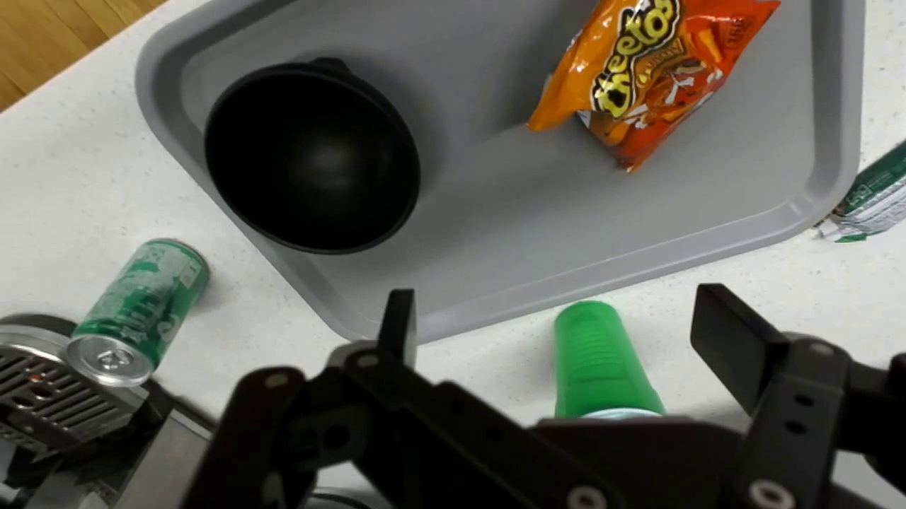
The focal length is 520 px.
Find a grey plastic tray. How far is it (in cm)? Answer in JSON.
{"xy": [539, 228], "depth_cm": 39.8}
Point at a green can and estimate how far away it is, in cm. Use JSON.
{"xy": [127, 329], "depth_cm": 34.5}
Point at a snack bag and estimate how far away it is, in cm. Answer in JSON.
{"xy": [655, 50], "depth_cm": 25.6}
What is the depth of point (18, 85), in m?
1.264
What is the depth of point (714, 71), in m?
0.272
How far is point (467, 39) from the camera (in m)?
0.309
